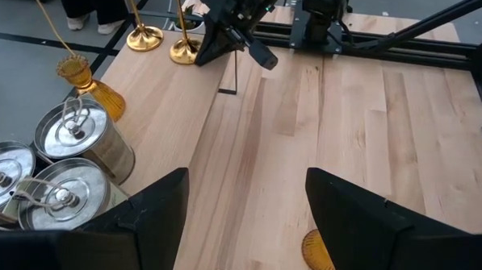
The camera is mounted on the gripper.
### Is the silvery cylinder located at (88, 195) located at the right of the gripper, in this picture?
no

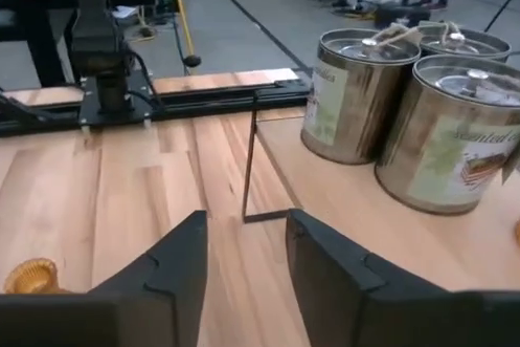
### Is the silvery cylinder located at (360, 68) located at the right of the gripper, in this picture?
yes

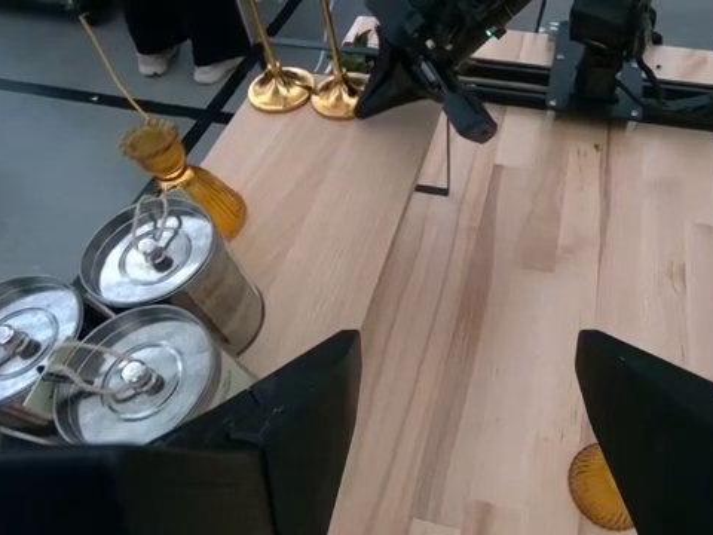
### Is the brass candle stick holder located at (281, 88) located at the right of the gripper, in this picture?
no

